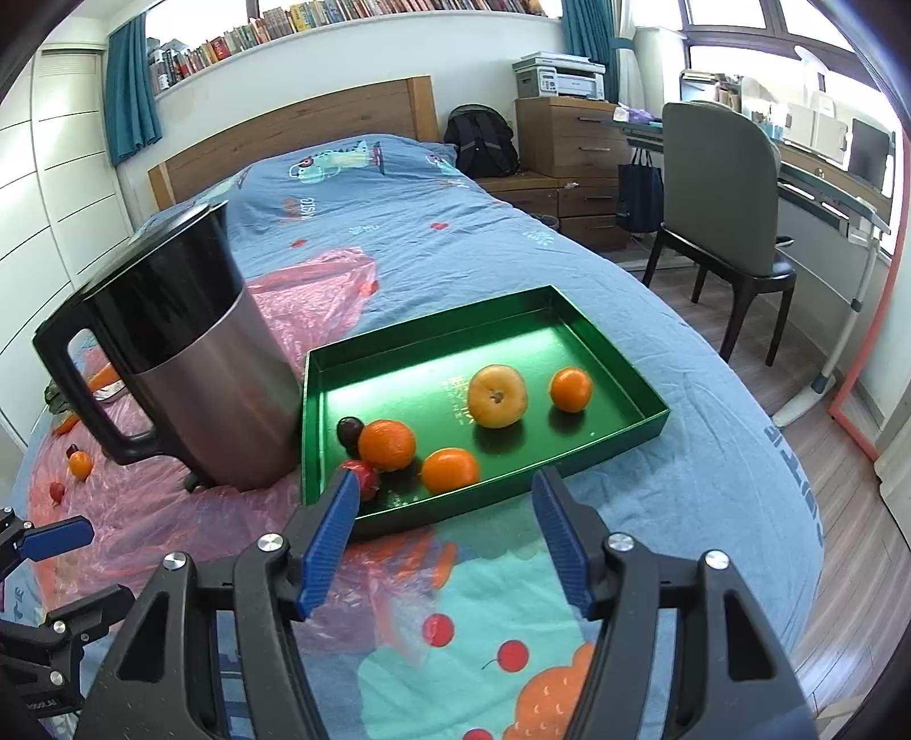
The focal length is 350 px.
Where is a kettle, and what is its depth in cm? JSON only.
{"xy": [172, 314], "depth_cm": 17.7}
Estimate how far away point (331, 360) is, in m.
0.39
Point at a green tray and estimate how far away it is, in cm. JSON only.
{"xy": [409, 371], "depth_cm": 37.1}
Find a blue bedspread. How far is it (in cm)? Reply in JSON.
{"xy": [719, 479], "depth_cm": 20.8}
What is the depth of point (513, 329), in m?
0.40
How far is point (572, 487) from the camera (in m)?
0.25
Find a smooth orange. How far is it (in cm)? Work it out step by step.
Location: (450, 468)
Endpoints: (421, 478), (476, 460)
Apparent size = √((476 − 421)² + (478 − 460)²) = 58 px
True size ≈ 4.2 cm
Depth = focal length × true size / apparent size = 350 × 4.2 / 58 = 25.3 cm
